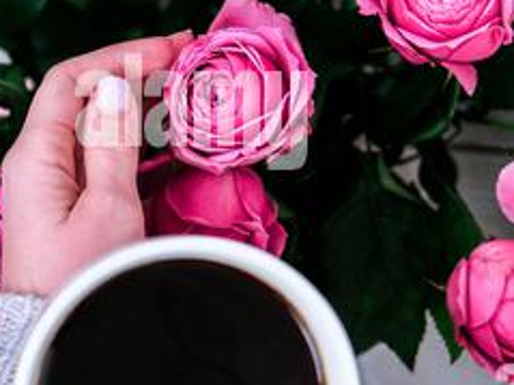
Measured from the camera, the pink rose at x=239, y=91 is 443 mm away.
Between point x=235, y=291 and the green leaf at x=379, y=263, the lens is nearest to point x=235, y=291.
Point x=506, y=1 sits 457 mm from the camera.
Seen from the camera, point x=489, y=325 lies at a depth of 464 mm.
